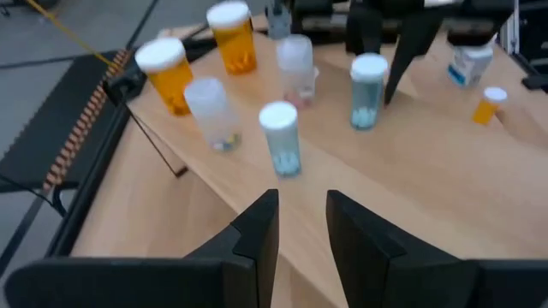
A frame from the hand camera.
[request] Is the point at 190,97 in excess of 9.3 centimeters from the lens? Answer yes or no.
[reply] yes
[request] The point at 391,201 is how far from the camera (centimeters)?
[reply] Close to 20.7 centimeters.
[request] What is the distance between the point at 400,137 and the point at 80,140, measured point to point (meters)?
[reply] That's roughly 2.126 meters.
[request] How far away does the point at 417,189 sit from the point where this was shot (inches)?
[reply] It's roughly 8.3 inches from the lens.
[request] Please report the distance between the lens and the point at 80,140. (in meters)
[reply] It's 1.831 meters away.
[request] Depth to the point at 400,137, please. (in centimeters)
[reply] Approximately 24.2 centimeters.
